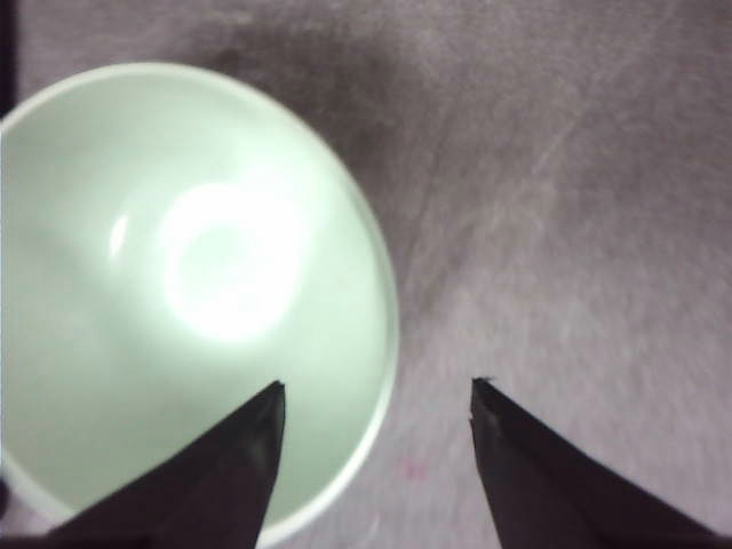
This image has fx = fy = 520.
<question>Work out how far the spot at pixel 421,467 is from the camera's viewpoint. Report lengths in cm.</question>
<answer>19.5 centimetres</answer>
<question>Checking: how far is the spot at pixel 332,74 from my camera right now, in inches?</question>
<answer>7.1 inches</answer>
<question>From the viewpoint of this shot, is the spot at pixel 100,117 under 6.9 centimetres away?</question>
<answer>no</answer>
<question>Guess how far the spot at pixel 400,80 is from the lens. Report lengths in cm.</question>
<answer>17.7 centimetres</answer>
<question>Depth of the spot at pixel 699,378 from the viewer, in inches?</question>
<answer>6.9 inches</answer>
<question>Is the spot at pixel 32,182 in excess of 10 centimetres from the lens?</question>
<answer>yes</answer>
